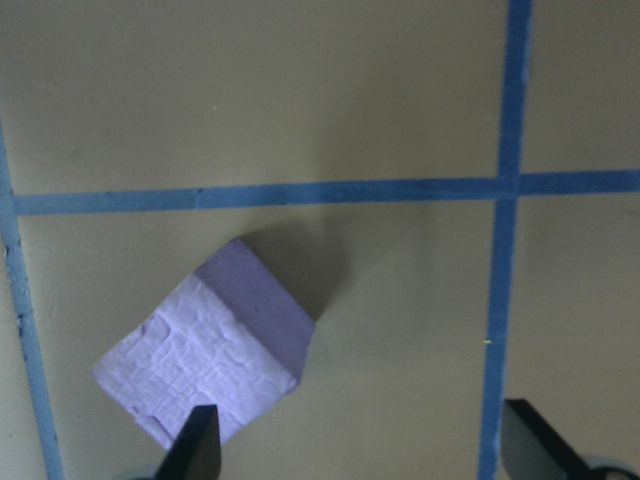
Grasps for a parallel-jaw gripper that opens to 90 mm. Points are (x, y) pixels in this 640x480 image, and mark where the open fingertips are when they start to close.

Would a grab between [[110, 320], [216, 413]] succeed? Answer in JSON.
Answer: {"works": true}

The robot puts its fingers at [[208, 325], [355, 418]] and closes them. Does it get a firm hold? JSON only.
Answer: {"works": false, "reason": "finger_hits_object"}

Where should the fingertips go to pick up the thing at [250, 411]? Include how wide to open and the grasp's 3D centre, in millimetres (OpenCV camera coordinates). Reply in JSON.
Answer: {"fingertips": [[158, 262], [276, 409]], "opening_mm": 85, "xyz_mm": [-47, 44, 206]}

